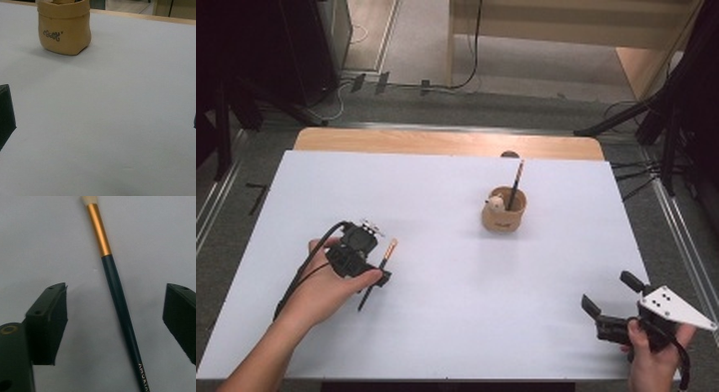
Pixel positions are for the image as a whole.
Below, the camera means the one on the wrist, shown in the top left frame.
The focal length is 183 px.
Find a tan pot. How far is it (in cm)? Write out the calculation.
Location: (64, 25)
Opposite edges: (39, 24), (88, 24)
Span in the image = 88 - 39 = 49 px
Real span: about 7.6 cm
Distance from the camera = focal length * real span / span in the image = 183 * 7.6 / 49 = 28.4 cm
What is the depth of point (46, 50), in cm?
30.8
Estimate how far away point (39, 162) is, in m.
0.15
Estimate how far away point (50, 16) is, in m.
0.26
